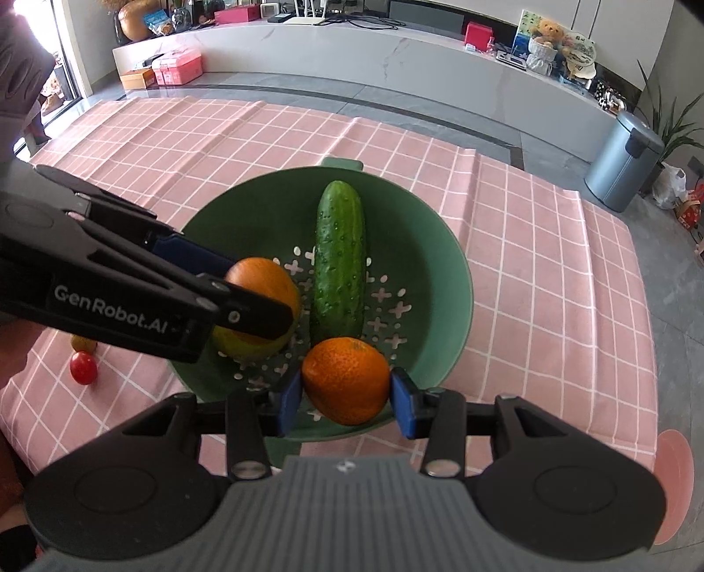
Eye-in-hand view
1. which of point <317, 339> and point <509, 113> does the camera see from farther away
(A) point <509, 113> (B) point <317, 339>
A
2. How far off is point <103, 269> from whoever took this picture?
(A) 3.2 centimetres (B) 6.9 centimetres (C) 15.1 centimetres (D) 1.5 centimetres
B
3. farther from camera: point <74, 254> or point <351, 194>?
(A) point <351, 194> (B) point <74, 254>
A
4. Say the depth of point <417, 63>.
(A) 121.4 centimetres (B) 191.9 centimetres (C) 76.8 centimetres (D) 303.3 centimetres
A
5. Between point <578, 279> and point <417, 63>, what's the distance?
(A) 781.8 centimetres (B) 139.8 centimetres (C) 248.1 centimetres (D) 440.4 centimetres
B
6. Quick check: how far is point <509, 113> from point <317, 339>?
(A) 908.9 centimetres (B) 154.8 centimetres (C) 503.8 centimetres (D) 279.3 centimetres
B
